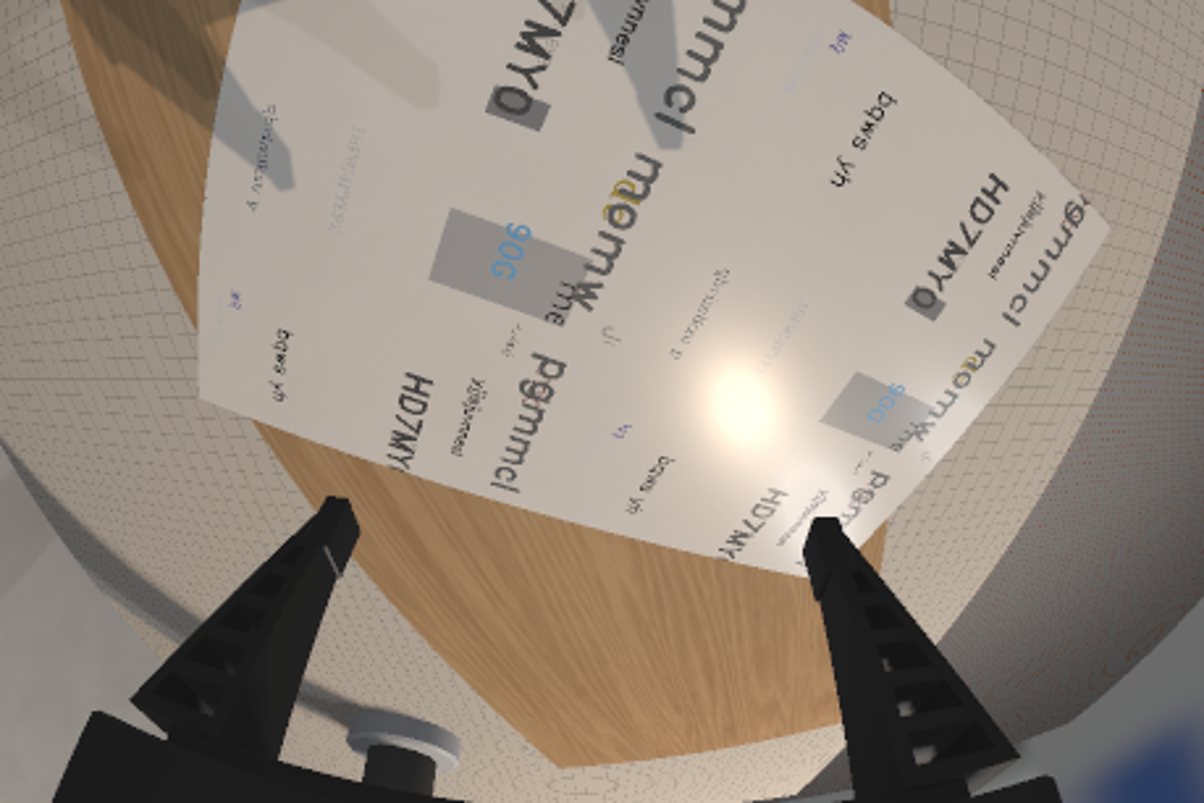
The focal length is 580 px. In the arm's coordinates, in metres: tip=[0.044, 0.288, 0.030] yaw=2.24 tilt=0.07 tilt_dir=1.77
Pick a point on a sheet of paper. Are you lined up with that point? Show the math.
Sheet of paper: at (615, 226)
Where the gripper would land: (580, 344)
Offset right in the image: about 0.010 m
Offset up in the image: about 0.039 m
Image right, in the arm's axes = (cos(yaw), sin(yaw)) = (cos(2.24), sin(2.24)) = (-0.620, 0.784)
Image up, in the arm's axes = (-sin(yaw), cos(yaw)) = (-0.784, -0.620)
Move = offset right * image right + offset up * image up = 0.010 * (-0.620, 0.784) + 0.039 * (-0.784, -0.620) = (-0.037, -0.016) m
Goal = tip + move = (0.044, 0.288) + (-0.037, -0.016) = (0.007, 0.272) m
Length of the move = sqrt((-0.037)^2 + (-0.016)^2) = 0.040 m
Lined up (within 0.02 m)? 0.040 >= 0.02, so no
